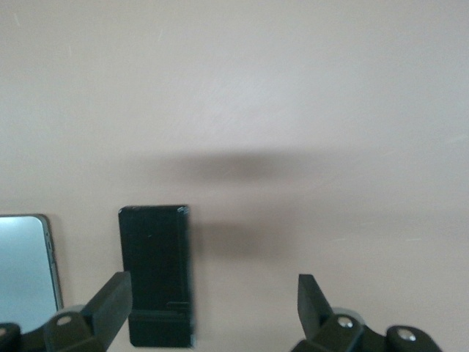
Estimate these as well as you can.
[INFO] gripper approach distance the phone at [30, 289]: 13.4 cm.
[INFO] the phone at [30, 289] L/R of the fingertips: Left.
